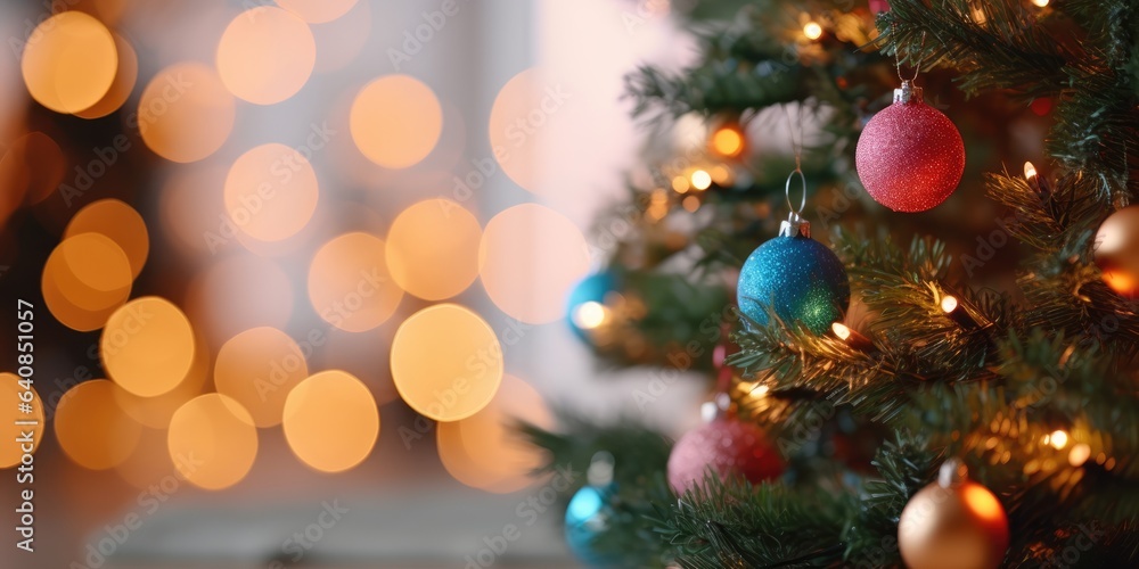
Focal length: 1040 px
Distance from camera: which is greater, the blue glitter ornament at x=794, y=280 or the pink bauble at x=722, y=454?
[A] the pink bauble
[B] the blue glitter ornament
Answer: A
How wide is the blue glitter ornament at x=794, y=280 where the fingers would close on it?
[A] 5.7 centimetres
[B] 3.8 centimetres
Answer: A
What gripper opening do I need for the red glitter ornament at x=910, y=154?
[A] 25.1 centimetres
[B] 11.9 centimetres
[C] 53.0 centimetres
[D] 5.7 centimetres
Answer: D
what is distance between the blue glitter ornament at x=794, y=280 and the pink bauble at x=722, y=454
[A] 7.6 centimetres
[B] 16.3 centimetres
Answer: B
